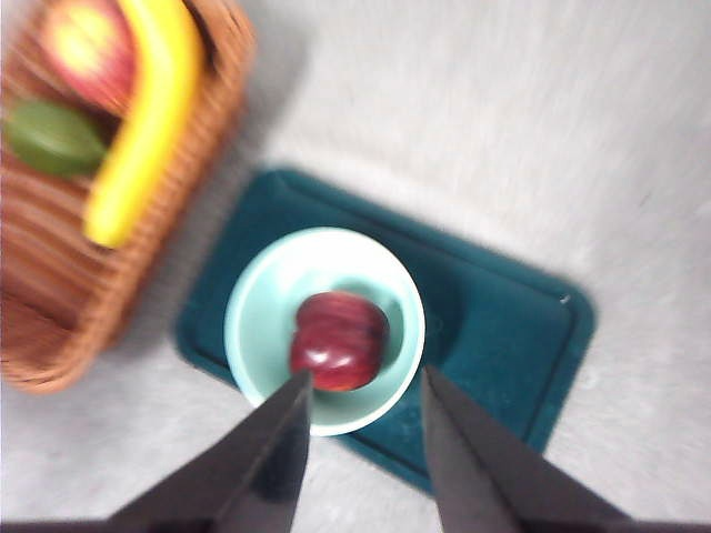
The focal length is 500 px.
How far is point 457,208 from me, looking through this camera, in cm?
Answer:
36.1 cm
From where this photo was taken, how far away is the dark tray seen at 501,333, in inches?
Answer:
13.1 in
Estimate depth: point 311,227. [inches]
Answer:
14.8 in
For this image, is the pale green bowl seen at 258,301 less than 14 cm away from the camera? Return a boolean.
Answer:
false
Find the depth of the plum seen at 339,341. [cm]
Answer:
30.0 cm
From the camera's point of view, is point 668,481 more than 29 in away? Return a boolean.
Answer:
false
